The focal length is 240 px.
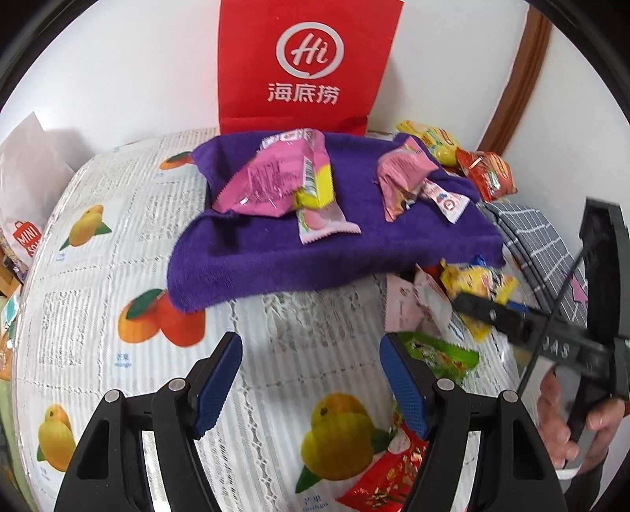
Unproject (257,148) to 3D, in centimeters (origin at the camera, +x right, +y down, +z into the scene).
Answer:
(-6.8, -15.9, 27.4)

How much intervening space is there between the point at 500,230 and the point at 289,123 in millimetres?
366

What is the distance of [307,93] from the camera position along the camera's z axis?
25.8 centimetres

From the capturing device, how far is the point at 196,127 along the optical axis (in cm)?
34.5

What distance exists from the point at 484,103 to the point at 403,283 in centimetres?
63.3

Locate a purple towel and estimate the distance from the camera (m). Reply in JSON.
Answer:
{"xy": [315, 252], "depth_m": 0.175}

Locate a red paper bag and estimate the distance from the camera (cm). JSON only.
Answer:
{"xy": [311, 67], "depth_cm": 22.3}

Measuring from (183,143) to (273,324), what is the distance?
0.334m

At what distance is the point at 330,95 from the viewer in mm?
265

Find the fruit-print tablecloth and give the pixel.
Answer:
(98,275)

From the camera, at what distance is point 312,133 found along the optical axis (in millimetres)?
215

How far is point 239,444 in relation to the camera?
0.404 ft

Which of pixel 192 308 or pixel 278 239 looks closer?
pixel 192 308

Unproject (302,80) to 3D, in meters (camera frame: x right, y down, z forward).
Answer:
(-0.010, -0.249, 0.239)

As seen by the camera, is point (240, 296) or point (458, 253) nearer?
point (240, 296)

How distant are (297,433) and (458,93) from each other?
69.2 centimetres

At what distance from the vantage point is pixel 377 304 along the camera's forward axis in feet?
0.651

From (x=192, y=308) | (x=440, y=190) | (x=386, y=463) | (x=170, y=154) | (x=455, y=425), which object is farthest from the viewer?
(x=170, y=154)

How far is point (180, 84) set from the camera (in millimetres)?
265

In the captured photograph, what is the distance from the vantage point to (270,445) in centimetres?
12.6
